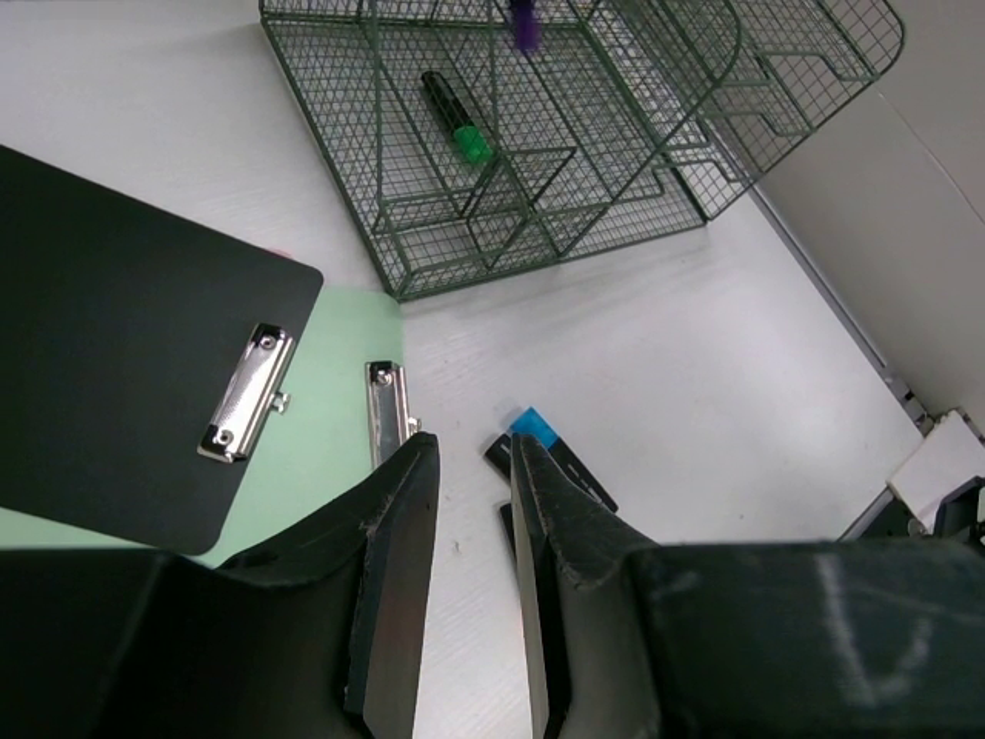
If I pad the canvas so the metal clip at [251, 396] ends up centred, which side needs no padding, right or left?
right
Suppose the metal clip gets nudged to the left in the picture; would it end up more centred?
no
